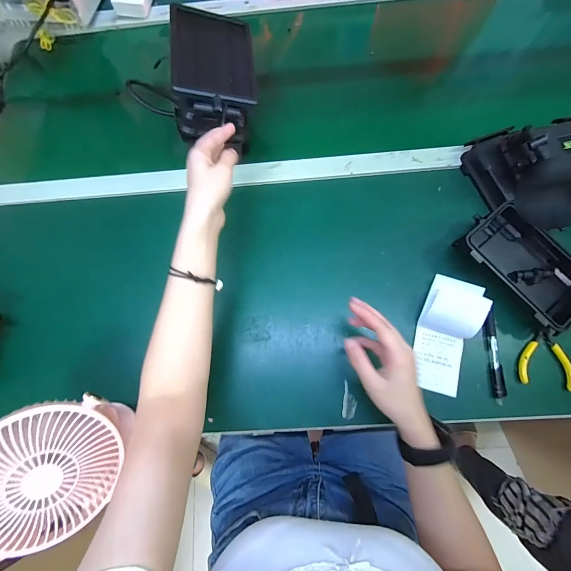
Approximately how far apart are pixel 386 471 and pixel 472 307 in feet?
1.049

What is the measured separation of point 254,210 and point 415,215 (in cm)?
27.3

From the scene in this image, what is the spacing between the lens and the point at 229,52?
17.43 inches

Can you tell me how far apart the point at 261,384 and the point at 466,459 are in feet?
2.665

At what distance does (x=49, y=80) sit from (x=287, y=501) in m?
1.076

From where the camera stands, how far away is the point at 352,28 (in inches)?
33.04

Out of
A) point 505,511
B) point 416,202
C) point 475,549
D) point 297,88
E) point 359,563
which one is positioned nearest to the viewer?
point 359,563

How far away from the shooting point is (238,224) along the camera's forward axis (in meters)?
0.524

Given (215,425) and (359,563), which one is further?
(215,425)

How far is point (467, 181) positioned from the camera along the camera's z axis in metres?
0.509

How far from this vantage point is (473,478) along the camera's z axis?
832mm

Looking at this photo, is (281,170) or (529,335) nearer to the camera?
(529,335)

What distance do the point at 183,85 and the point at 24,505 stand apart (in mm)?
521

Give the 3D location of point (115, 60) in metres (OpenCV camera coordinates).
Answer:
(-0.409, -0.541, 0.724)

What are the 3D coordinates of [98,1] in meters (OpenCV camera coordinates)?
(-0.405, -0.615, 0.652)

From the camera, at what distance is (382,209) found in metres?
0.515

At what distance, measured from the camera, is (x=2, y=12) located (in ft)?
2.130

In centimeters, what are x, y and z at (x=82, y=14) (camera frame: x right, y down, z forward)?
(-42.8, -57.1, 63.6)

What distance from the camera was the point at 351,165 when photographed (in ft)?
1.741

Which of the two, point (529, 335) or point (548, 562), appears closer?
point (529, 335)

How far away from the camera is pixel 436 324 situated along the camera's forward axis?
44.0cm

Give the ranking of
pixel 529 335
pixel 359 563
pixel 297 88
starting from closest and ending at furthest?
pixel 359 563 < pixel 529 335 < pixel 297 88

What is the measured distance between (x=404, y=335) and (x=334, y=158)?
32.7 centimetres
